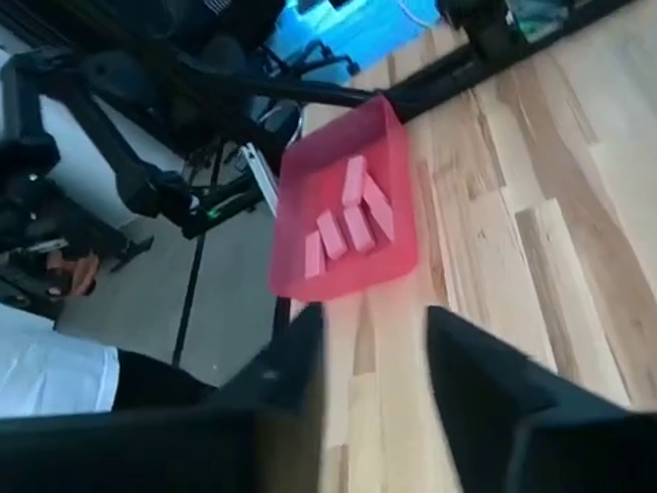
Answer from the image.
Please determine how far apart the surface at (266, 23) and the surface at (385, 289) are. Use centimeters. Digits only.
218.0

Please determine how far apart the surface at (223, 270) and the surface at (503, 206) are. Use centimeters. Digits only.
200.4

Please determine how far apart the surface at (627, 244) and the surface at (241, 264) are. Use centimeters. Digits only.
199.6

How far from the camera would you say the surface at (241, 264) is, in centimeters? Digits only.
224.5

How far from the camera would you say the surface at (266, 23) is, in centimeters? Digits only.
230.3

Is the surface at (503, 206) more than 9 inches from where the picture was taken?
yes

